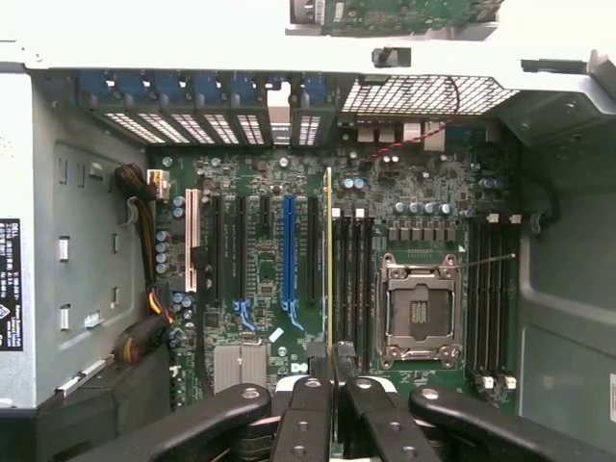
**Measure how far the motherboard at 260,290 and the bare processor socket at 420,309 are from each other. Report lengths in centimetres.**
14.2

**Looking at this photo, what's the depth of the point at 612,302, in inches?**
9.6

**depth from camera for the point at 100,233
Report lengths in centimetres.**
24.9

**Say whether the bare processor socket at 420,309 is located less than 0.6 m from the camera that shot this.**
Yes

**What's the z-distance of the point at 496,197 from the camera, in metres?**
0.338

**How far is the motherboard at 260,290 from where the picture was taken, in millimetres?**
332

